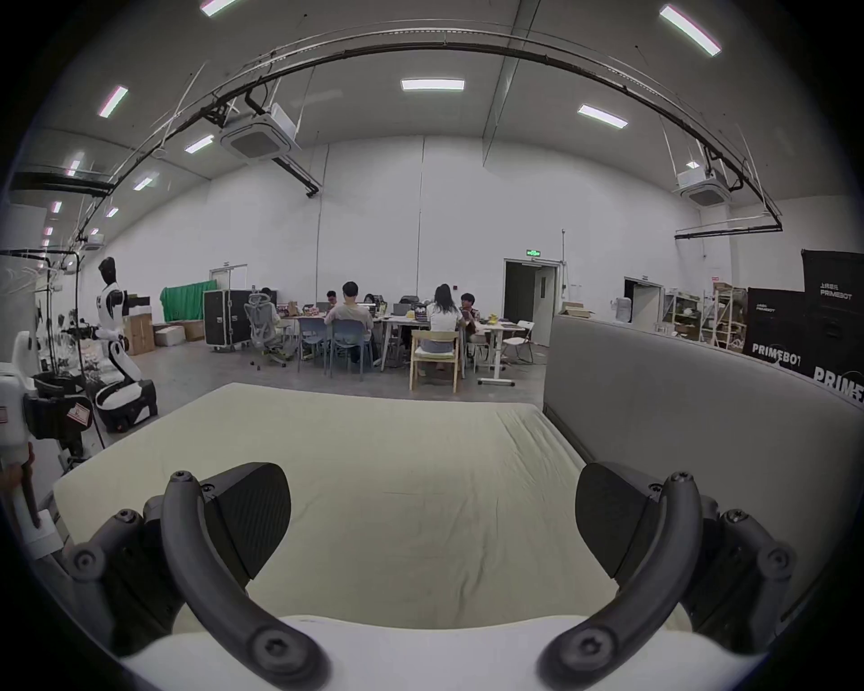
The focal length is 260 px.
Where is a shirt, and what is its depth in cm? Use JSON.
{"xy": [355, 313], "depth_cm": 301.0}
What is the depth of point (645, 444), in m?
0.491
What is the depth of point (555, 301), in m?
6.079
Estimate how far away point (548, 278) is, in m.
6.287
